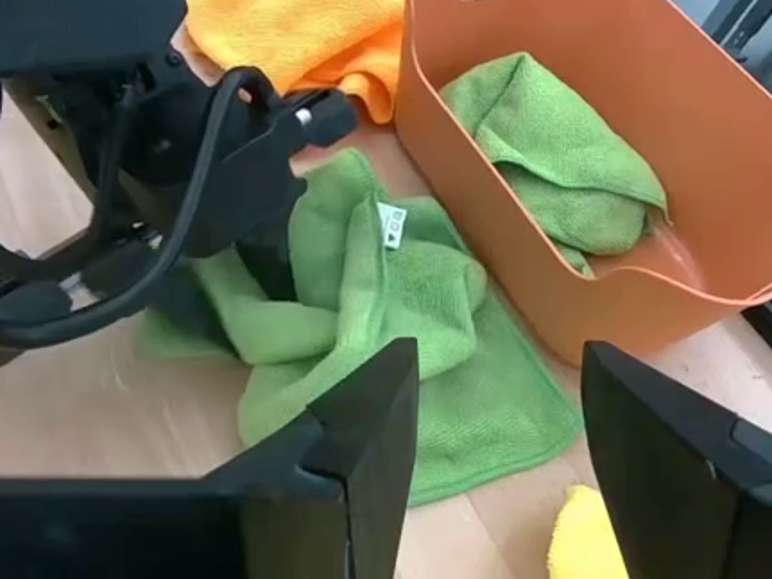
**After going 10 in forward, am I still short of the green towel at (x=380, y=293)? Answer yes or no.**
No.

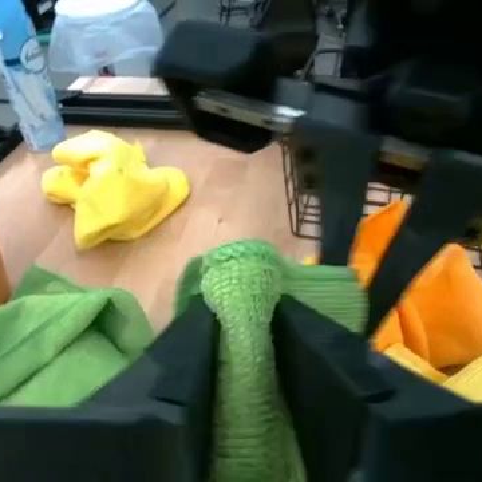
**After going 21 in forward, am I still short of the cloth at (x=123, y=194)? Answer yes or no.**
No.

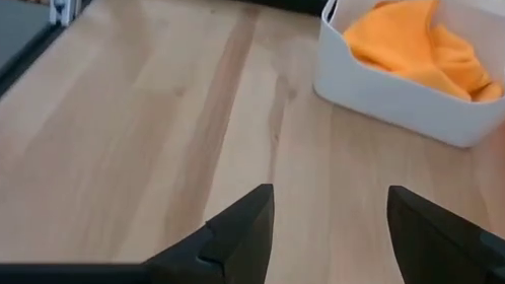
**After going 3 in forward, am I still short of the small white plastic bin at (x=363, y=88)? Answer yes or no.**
Yes.

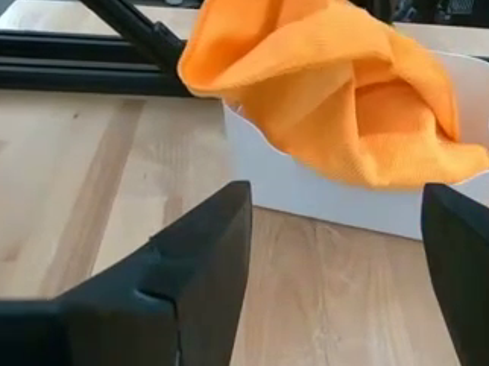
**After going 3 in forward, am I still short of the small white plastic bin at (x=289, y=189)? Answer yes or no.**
Yes.

